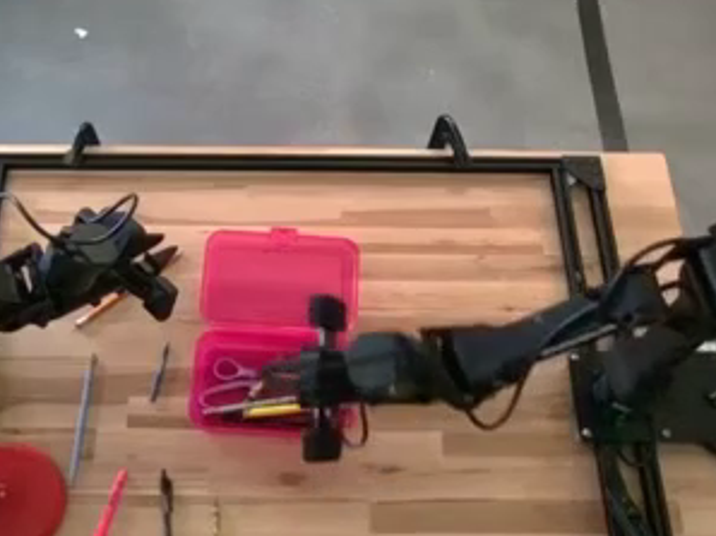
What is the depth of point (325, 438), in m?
0.844
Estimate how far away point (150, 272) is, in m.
0.980
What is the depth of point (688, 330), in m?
0.686
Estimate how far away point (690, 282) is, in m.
0.718
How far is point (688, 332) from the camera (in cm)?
68.9
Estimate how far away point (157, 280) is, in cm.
96.1
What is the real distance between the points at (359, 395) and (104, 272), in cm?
34.6
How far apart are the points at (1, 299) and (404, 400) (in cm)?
45.6
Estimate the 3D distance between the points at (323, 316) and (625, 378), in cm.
36.5
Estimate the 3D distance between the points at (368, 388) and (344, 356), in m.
0.043
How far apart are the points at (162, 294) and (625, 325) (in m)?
0.523
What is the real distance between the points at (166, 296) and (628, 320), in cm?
52.0
